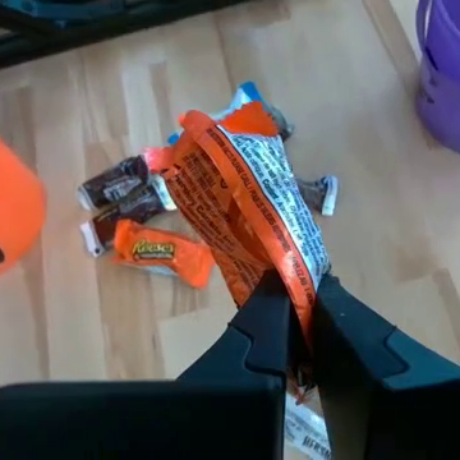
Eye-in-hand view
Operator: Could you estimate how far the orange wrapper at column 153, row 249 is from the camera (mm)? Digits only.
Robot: 310
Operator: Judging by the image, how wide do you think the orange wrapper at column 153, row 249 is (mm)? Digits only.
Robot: 34
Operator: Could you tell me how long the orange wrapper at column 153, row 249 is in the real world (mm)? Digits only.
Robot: 78
